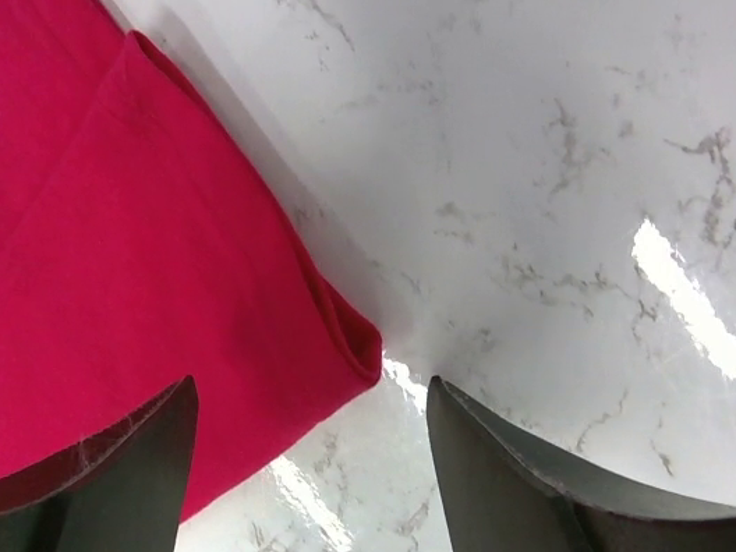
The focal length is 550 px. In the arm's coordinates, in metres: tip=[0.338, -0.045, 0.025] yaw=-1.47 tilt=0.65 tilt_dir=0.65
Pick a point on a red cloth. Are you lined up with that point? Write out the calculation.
Red cloth: at (84, 248)
Going straight down, the gripper lands at: (325, 378)
Offset right in the picture ≈ -0.082 m
Offset up in the picture ≈ 0.033 m
Picture right, in the arm's axes = (cos(yaw), sin(yaw)) = (cos(-1.47), sin(-1.47)) = (0.101, -0.995)
Picture up, in the arm's axes = (-sin(yaw), cos(yaw)) = (0.995, 0.101)
Move = offset right * picture right + offset up * picture up = -0.082 * (0.101, -0.995) + 0.033 * (0.995, 0.101) = (0.025, 0.085) m
Target = tip + move = (0.338, -0.045) + (0.025, 0.085) = (0.363, 0.040) m
Distance to move = sqrt(0.025^2 + 0.085^2) = 0.089 m
Lined up (within 0.02 m)? 0.089 >= 0.02, so no
